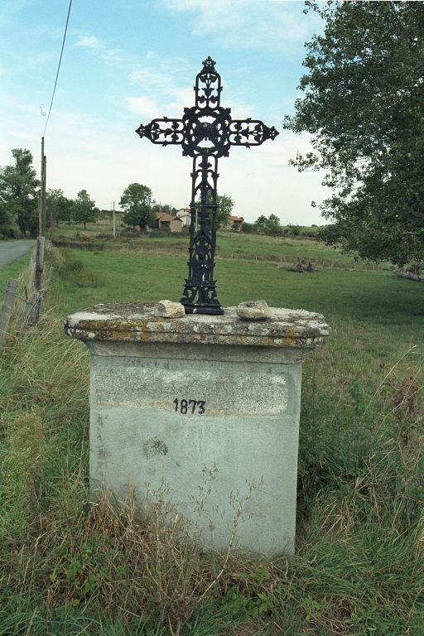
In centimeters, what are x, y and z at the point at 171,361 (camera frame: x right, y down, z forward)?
(-23, 25, 282)

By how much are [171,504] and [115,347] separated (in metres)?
1.00

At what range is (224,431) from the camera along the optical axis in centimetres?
285

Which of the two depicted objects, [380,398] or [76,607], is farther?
[380,398]

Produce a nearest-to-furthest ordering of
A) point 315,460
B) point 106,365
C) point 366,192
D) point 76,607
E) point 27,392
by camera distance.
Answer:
point 76,607
point 106,365
point 315,460
point 27,392
point 366,192

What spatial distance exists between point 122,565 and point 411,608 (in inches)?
58.2

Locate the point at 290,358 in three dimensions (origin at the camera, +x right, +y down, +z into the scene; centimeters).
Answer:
(43, 22, 274)

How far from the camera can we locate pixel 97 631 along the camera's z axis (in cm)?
227

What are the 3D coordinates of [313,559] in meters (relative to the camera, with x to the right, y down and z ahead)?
(0.55, 1.31, 2.69)

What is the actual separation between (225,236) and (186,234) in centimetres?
614

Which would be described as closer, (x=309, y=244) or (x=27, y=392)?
(x=27, y=392)

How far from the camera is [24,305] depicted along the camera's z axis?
7047 millimetres

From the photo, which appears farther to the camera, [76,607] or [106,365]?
[106,365]

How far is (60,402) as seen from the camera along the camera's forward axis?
169 inches

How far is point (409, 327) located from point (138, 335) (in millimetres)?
10455

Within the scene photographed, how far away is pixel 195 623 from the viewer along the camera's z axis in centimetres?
230

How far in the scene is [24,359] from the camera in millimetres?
4879

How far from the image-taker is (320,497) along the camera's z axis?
3236 mm

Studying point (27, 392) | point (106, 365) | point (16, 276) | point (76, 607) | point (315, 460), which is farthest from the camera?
point (16, 276)

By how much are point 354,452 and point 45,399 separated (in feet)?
8.53

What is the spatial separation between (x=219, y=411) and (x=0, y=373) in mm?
2703

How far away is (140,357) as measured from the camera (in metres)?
2.82

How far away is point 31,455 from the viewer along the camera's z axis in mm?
2773
